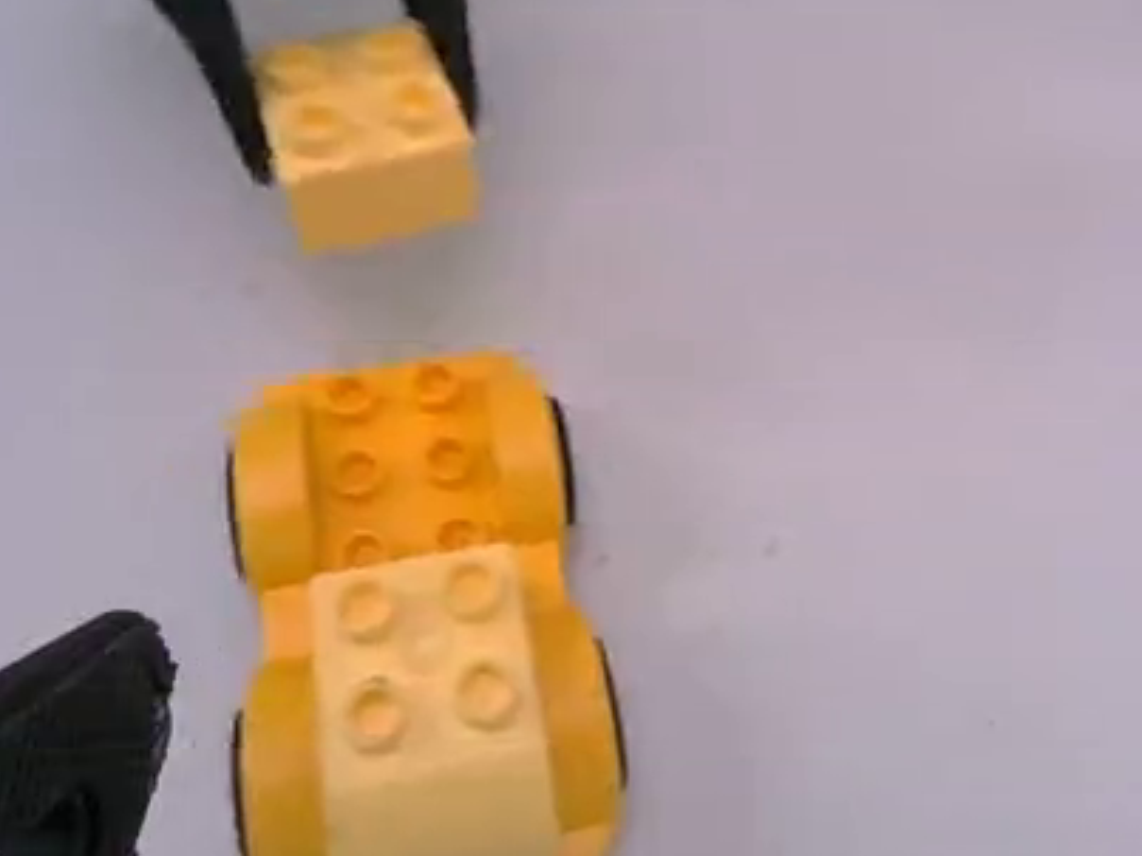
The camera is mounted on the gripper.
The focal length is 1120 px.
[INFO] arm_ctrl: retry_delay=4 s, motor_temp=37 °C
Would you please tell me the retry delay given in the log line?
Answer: 4 seconds
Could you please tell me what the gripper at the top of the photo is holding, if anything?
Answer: It is holding a pale yellow toy block with round studs on top.
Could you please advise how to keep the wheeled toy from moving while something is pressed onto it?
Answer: Steady it gently from both sides so it doesn't roll, then press straight down.
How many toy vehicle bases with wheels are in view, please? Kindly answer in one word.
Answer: One
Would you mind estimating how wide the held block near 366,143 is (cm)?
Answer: 3.1 cm
